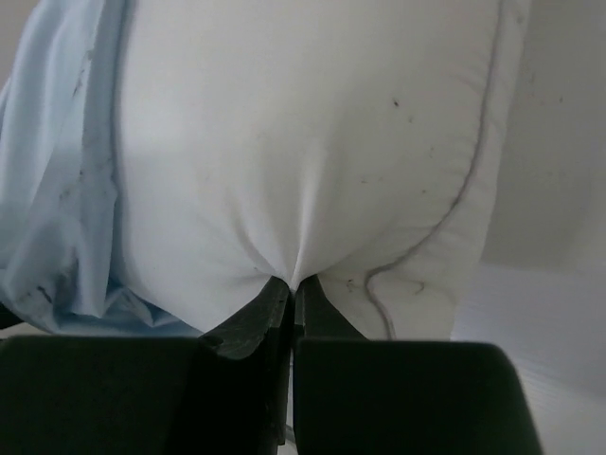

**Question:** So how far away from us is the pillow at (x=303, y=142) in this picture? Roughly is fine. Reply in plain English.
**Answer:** From the viewpoint of this photo, the pillow at (x=303, y=142) is 16 cm away.

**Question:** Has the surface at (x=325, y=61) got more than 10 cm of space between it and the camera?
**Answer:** Yes

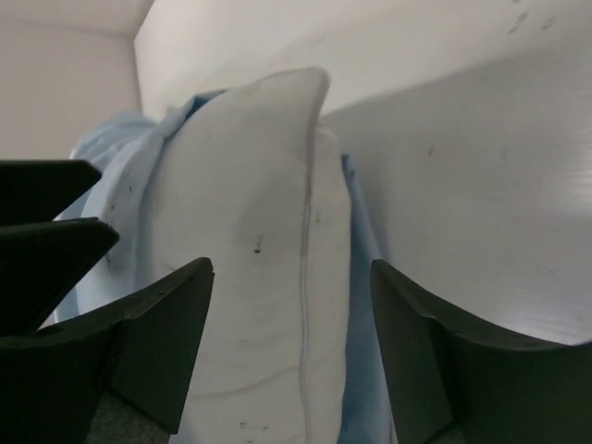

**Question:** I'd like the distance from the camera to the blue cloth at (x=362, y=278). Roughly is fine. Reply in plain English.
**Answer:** By my estimate, the blue cloth at (x=362, y=278) is 27 cm from the camera.

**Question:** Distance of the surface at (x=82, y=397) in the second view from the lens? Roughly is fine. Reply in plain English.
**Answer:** Looking through the camera, the surface at (x=82, y=397) in the second view is about 6 cm away.

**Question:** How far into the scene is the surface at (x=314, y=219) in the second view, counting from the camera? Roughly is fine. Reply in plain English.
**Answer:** The camera sees the surface at (x=314, y=219) in the second view at a depth of 18 cm.

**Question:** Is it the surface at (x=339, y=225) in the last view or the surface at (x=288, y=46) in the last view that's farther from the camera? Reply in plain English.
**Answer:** Of the surface at (x=339, y=225) in the last view and the surface at (x=288, y=46) in the last view, the one farther from the camera is the surface at (x=288, y=46) in the last view.

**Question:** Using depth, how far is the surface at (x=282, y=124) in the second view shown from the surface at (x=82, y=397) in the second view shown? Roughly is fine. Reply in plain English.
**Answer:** The straight-line distance between the surface at (x=282, y=124) in the second view shown and the surface at (x=82, y=397) in the second view shown is 13 cm.

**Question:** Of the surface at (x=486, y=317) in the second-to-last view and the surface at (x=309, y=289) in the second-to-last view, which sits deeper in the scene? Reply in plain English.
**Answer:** Between the surface at (x=486, y=317) in the second-to-last view and the surface at (x=309, y=289) in the second-to-last view, the one lying at greater depth is the surface at (x=486, y=317) in the second-to-last view.

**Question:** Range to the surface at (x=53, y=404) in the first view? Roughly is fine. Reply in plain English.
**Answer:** The surface at (x=53, y=404) in the first view sits 3 cm from the camera.

